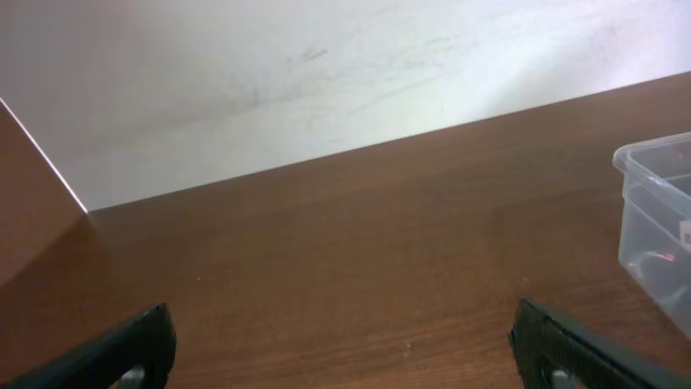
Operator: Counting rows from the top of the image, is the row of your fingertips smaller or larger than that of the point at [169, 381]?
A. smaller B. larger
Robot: A. smaller
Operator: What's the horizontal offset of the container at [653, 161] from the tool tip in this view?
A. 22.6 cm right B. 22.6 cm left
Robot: A. 22.6 cm right
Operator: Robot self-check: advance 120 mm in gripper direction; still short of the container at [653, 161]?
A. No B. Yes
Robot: B. Yes
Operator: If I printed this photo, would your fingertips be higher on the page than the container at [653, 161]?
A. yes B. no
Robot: B. no
